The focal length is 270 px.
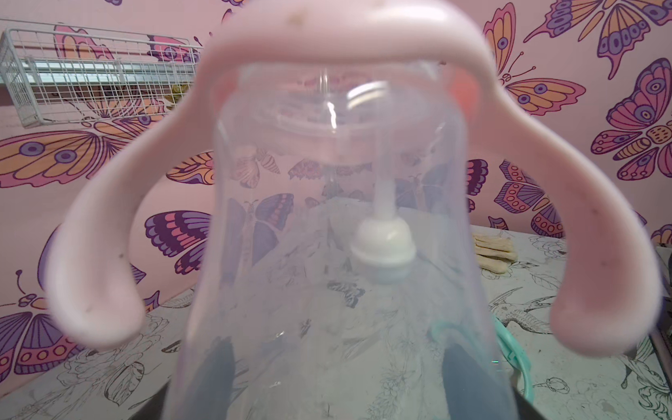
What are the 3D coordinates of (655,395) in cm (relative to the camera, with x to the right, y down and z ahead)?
(34.5, 18.6, 29.7)

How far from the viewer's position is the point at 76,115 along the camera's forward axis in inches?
16.99

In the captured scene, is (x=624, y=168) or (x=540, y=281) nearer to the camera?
(x=540, y=281)

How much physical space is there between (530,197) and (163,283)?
0.833 metres

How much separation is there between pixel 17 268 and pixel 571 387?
746mm

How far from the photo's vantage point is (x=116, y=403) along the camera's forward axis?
0.359m

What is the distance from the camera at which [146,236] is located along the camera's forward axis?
536 mm

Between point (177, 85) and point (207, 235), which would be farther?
point (207, 235)

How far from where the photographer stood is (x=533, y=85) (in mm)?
566

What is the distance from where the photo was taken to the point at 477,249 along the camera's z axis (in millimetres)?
577

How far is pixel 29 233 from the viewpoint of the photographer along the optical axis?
41.1cm

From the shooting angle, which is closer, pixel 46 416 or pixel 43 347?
pixel 46 416

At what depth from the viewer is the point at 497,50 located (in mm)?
580

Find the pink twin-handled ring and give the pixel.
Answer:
(343, 32)

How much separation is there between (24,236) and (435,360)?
58.6 centimetres

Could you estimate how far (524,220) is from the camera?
2.165 feet

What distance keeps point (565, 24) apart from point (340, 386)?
70.2 centimetres

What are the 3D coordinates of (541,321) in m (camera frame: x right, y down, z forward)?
(0.302, 0.152, 0.402)
